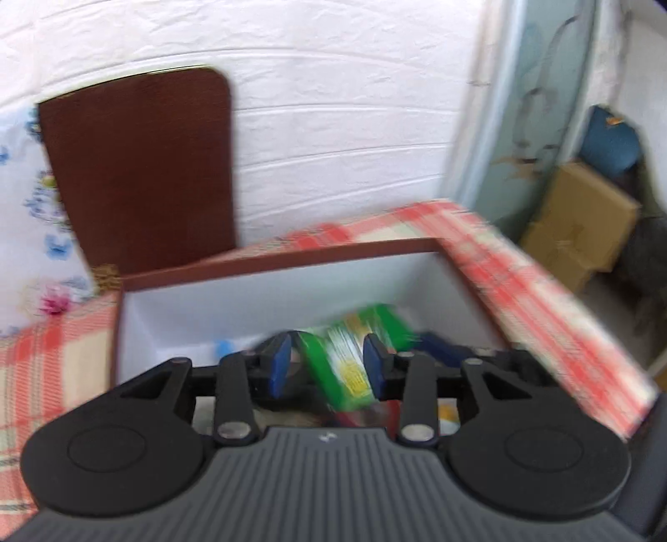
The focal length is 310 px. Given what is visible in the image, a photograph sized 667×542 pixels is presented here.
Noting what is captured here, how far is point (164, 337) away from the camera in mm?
258

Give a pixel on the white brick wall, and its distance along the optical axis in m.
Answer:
(354, 138), 0.443 m

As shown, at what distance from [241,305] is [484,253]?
37.6 centimetres

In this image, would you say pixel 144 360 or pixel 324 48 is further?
pixel 324 48

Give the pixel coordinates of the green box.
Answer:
(350,359)

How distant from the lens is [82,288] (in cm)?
29.2

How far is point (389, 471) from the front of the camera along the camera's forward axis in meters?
0.05

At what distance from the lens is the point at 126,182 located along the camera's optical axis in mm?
268

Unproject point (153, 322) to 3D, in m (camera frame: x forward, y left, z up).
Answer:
(0.238, 0.148, -0.046)

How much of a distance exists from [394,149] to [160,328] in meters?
0.45

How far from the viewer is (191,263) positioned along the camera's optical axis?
37.4 centimetres

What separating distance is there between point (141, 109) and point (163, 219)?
13.0 centimetres

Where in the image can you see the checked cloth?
[542,317]

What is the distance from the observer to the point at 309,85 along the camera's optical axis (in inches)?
13.65

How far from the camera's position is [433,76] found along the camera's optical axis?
0.45 metres

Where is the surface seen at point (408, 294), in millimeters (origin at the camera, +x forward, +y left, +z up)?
(331, -91, -27)

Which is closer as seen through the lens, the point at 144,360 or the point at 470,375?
the point at 470,375

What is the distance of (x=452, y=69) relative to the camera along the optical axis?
1.497ft

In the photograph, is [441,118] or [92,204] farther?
[441,118]

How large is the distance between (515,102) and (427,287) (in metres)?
0.66
